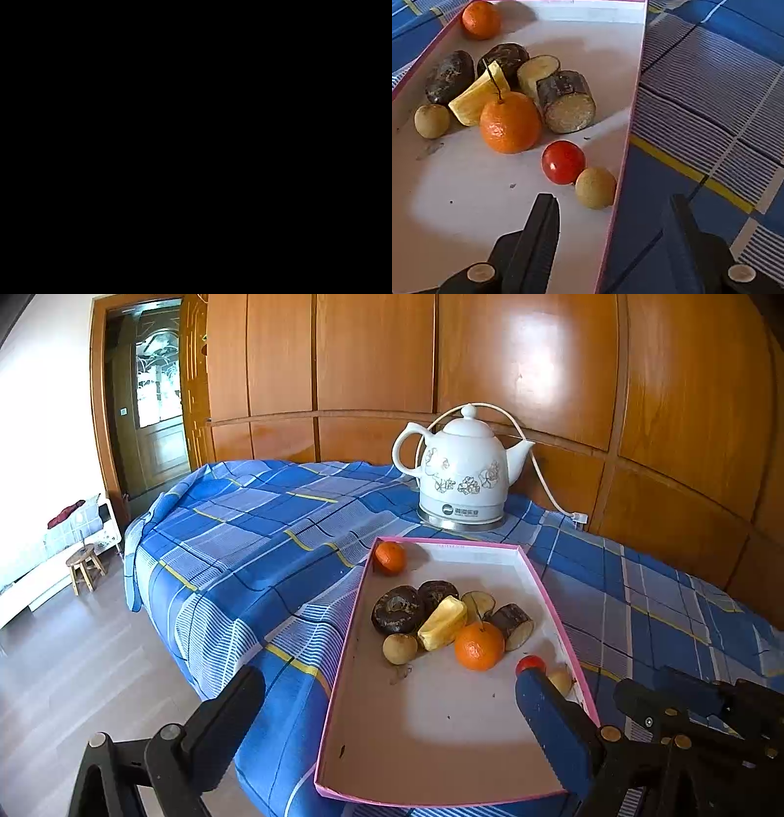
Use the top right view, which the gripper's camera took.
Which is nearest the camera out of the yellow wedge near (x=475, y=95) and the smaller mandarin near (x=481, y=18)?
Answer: yellow wedge
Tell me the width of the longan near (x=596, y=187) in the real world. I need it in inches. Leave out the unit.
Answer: 0.9
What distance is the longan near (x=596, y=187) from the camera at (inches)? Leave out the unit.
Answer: 7.8
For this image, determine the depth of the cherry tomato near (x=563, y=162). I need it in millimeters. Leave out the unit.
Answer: 211
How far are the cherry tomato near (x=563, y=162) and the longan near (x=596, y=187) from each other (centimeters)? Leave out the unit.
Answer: 2.7
